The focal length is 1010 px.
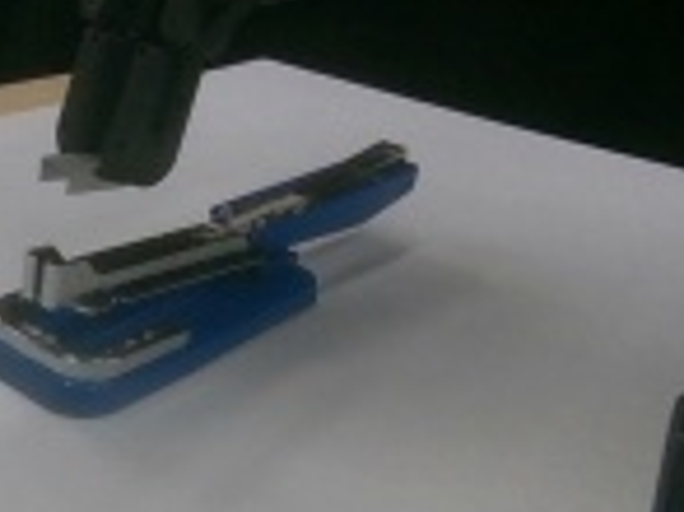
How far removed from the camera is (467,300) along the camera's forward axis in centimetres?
43.0

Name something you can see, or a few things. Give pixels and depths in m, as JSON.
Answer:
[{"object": "stapler", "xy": [155, 314], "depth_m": 0.323}]

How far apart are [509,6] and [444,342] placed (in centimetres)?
74.2

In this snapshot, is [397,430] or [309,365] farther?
[309,365]

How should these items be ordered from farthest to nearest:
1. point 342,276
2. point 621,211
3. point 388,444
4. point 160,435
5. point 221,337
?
point 621,211 → point 342,276 → point 221,337 → point 388,444 → point 160,435

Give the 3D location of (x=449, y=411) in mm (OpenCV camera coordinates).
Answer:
(33, 51, 341)

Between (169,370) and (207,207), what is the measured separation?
171mm

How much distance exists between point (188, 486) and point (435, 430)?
0.09 m

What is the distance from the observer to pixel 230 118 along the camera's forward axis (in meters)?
0.62

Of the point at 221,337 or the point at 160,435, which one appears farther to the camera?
the point at 221,337

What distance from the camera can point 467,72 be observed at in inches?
43.39

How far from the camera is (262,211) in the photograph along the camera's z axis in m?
0.38

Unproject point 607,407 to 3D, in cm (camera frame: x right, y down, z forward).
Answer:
(8.6, 5.2, 36.6)

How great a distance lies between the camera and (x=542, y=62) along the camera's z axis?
106.7 cm

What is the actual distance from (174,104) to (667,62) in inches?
31.51

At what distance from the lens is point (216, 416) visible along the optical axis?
308 millimetres

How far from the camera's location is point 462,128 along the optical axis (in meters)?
0.68

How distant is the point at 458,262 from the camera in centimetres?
46.5
